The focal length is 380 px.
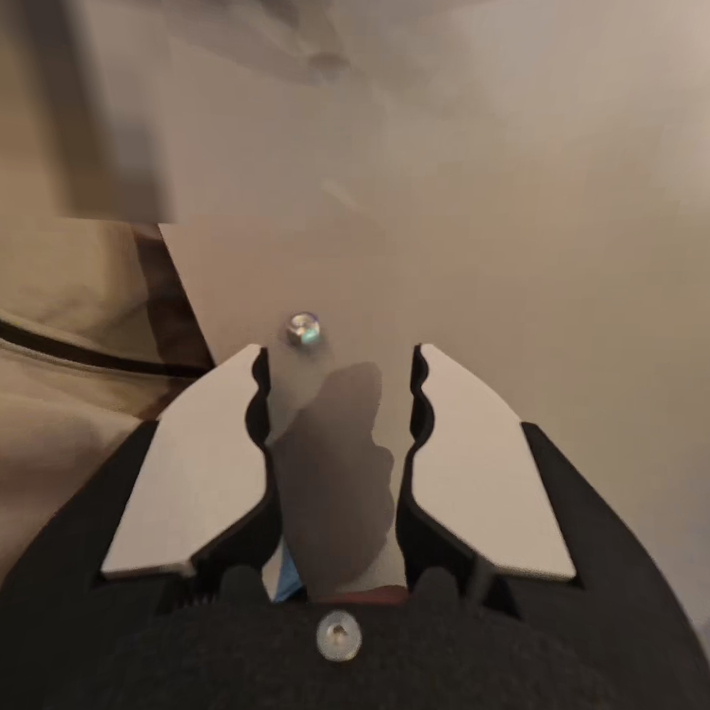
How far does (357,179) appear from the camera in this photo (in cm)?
19.0

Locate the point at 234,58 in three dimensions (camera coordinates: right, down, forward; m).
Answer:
(-0.061, -0.148, 0.196)

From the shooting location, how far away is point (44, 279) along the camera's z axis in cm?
15.1

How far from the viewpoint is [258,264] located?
0.546 ft

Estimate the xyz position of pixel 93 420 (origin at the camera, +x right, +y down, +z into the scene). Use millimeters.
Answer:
(-97, 24, 135)

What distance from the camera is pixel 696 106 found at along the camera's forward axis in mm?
260

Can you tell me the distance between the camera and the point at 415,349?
12.3 centimetres

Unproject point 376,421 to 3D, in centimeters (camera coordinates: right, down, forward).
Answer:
(0.9, 2.9, 15.7)

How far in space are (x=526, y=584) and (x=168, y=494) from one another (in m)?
0.065

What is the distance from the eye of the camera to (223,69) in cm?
19.2

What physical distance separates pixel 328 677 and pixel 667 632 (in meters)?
0.048

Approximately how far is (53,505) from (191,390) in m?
0.071

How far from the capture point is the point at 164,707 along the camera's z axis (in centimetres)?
4.0

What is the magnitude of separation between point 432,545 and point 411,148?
19.6 centimetres

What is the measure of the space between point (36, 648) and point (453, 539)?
0.063m

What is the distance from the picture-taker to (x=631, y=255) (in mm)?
213

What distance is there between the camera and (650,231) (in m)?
0.221

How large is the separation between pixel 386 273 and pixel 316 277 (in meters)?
0.033
